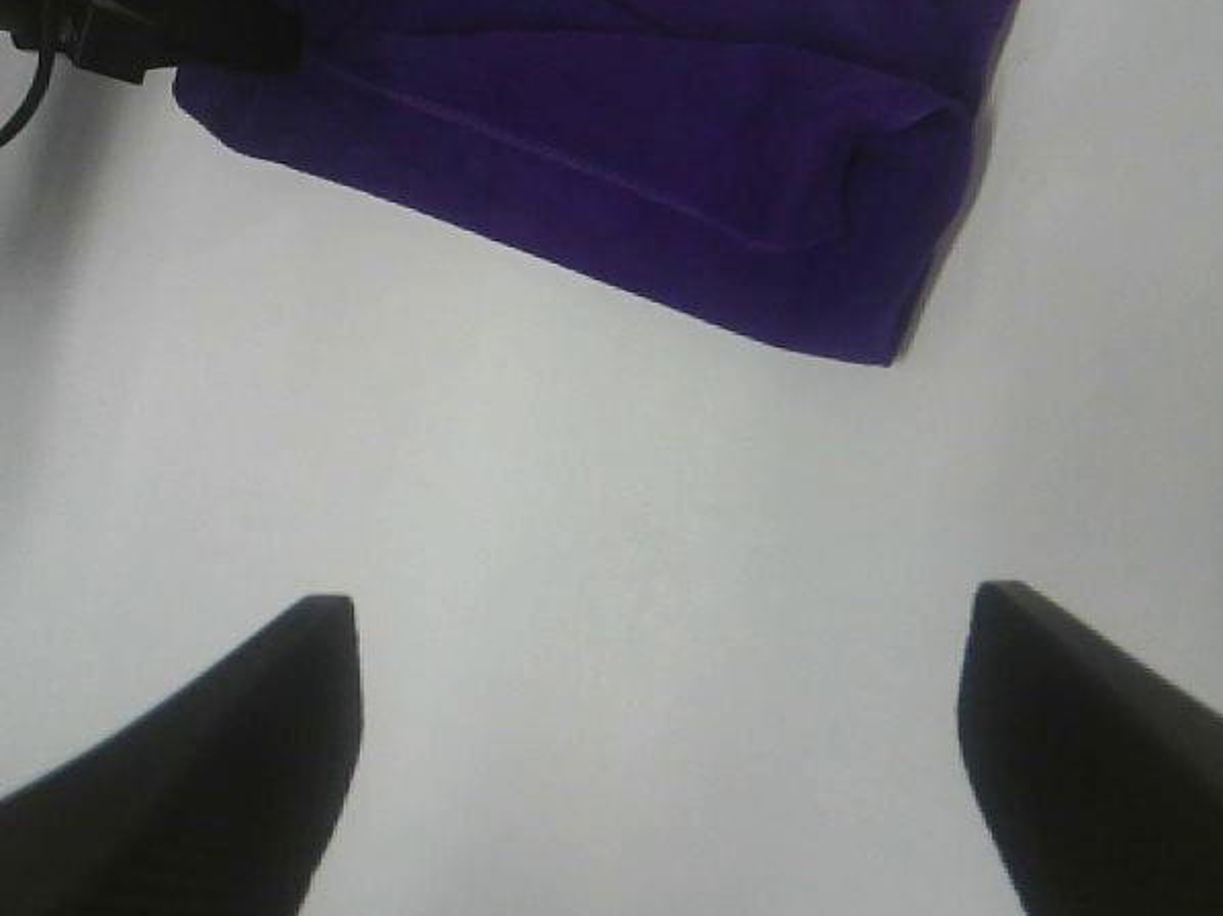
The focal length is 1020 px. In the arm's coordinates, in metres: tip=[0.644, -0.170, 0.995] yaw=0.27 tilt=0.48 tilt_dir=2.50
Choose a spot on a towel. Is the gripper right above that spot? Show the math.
Towel: at (616, 138)
Where the gripper would land: (855, 497)
Error right in the image ≈ -0.083 m
Error up in the image ≈ 0.128 m
Image right, in the arm's axes = (cos(yaw), sin(yaw)) = (cos(0.27), sin(0.27)) = (0.964, 0.267)
Image up, in the arm's axes = (-sin(yaw), cos(yaw)) = (-0.267, 0.964)
Move = error right × image right + error up × image up = -0.083 × (0.964, 0.267) + 0.128 × (-0.267, 0.964) = (-0.114, 0.101) m
New position = tip + move = (0.644, -0.170) + (-0.114, 0.101) = (0.530, -0.069) m
Distance to move = √((-0.114)² + 0.101²) = 0.152 m
Lined up (within 0.02 m)? 0.152 ≥ 0.02, so no
